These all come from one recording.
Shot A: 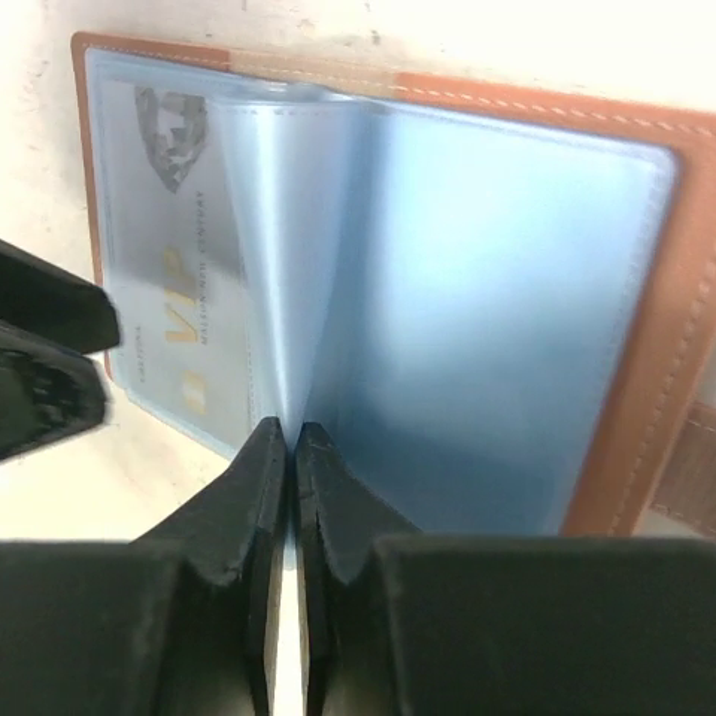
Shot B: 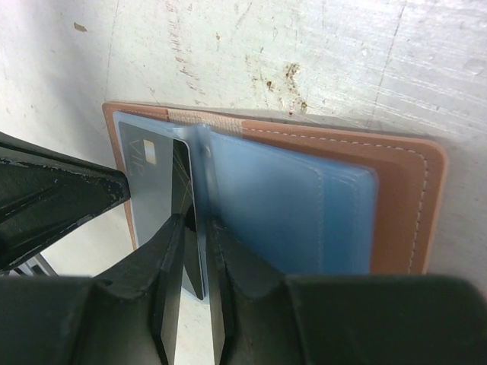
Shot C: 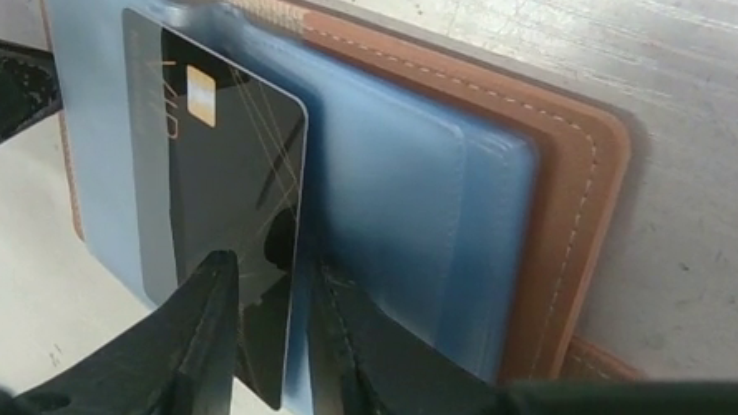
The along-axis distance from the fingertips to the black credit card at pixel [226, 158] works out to 20 mm.
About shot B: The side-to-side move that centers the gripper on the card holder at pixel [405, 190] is 58 mm right.
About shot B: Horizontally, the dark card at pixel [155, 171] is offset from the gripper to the left.
